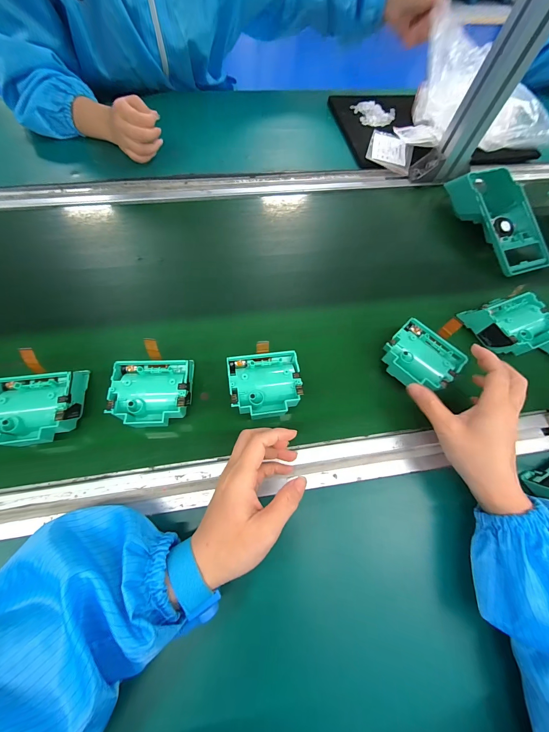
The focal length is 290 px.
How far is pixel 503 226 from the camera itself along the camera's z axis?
0.449m

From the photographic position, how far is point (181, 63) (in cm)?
53.6

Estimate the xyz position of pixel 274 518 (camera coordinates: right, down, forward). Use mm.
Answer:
(-1, 113, 221)

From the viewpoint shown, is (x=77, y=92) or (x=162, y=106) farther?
(x=162, y=106)

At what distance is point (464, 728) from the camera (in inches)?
9.63

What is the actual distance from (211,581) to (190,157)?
34.80 inches

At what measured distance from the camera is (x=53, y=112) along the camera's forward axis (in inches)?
17.27

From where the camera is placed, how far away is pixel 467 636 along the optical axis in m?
0.267

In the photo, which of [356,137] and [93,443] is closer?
[93,443]

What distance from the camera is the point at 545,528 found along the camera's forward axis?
0.776ft

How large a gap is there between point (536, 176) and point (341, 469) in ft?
2.228

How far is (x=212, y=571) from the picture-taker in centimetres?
21.3

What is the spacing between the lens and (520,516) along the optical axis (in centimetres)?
24.0

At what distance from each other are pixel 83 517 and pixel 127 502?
0.037 meters

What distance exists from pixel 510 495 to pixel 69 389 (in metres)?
0.404

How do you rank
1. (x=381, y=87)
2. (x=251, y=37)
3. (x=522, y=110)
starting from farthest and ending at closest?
(x=381, y=87) → (x=251, y=37) → (x=522, y=110)

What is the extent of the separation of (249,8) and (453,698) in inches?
42.36

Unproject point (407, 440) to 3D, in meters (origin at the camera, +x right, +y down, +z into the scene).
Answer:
(0.141, 0.079, 0.319)

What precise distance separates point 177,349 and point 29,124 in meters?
0.534

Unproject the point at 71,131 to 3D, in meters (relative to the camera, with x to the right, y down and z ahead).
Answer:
(-0.361, -0.415, 0.469)

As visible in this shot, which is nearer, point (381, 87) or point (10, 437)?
point (10, 437)

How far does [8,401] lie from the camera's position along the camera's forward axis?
26.3 centimetres

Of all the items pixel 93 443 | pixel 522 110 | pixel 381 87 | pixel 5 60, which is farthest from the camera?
pixel 381 87
